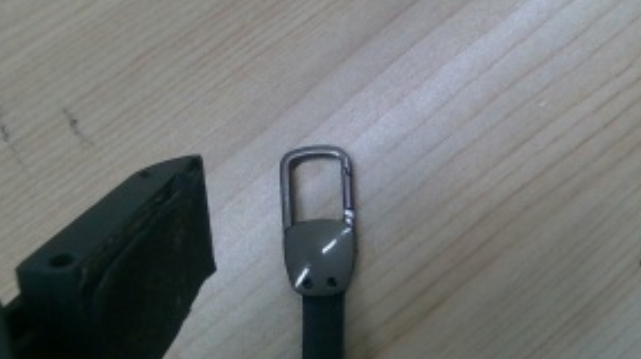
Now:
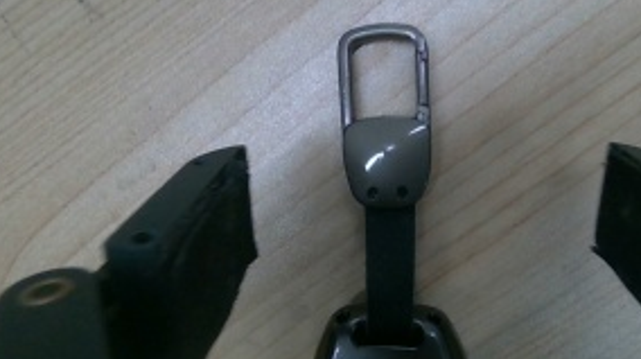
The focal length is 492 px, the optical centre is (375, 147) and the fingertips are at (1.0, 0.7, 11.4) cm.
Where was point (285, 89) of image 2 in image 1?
[239, 199]
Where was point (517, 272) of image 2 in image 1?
[437, 350]
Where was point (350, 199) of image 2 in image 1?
[291, 290]
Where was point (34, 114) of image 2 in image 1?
[29, 226]
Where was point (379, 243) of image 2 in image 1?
[312, 326]
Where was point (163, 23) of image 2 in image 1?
[142, 149]
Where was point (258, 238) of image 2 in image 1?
[213, 329]
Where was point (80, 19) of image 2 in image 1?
[74, 147]
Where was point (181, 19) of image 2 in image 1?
[157, 145]
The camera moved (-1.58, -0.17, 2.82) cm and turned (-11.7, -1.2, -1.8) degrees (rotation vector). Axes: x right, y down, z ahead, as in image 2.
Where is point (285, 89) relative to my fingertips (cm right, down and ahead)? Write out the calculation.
In image 1: (239, 199)
Lens distortion: small
Without the rotation = (239, 199) rotated by (11.7, 1.2, 1.8) degrees = (250, 94)
Shift in x = 250 - 285 = -35 px
Pixels from centre = 250 - 375 = -125 px
Depth = (focal length * move right - pixels from centre * move ahead) / shift = (492 * (-1.58) - (-125) * 2.82) / (-35) = (-777.36 - (-352.5)) / (-35) = -424.86 / (-35) = 12.1 cm
Right of the camera = (x - centre x) * depth / focal length = (285 - 375) * 12.1 / 492 = -2.2 cm
Down from the camera = (y - centre y) * depth / focal length = (89 - 147) * 12.1 / 492 = -1.4 cm
From the fingertips = (right, down, depth) - fingertips = (-2.2, -1.4, 12.1) - (1.0, 0.7, 11.4) = (-3.2, -2.1, 0.7) cm
Between the fingers? no
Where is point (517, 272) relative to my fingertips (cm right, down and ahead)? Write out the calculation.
In image 1: (437, 350)
Lens distortion: small
Without the rotation = (437, 350) rotated by (11.7, 1.2, 1.8) degrees = (439, 242)
Shift in x = 439 - 517 = -78 px
Pixels from centre = 439 - 375 = 64 px
Depth = (focal length * move right - pixels from centre * move ahead) / shift = (492 * (-1.58) - 64 * 2.82) / (-78) = (-777.36 - 180.48) / (-78) = -957.84 / (-78) = 12.3 cm
Right of the camera = (x - centre x) * depth / focal length = (517 - 375) * 12.3 / 492 = 3.6 cm
Down from the camera = (y - centre y) * depth / focal length = (272 - 147) * 12.3 / 492 = 3.1 cm
From the fingertips = (right, down, depth) - fingertips = (3.6, 3.1, 12.3) - (1.0, 0.7, 11.4) = (2.6, 2.4, 0.9) cm
Between the fingers? no
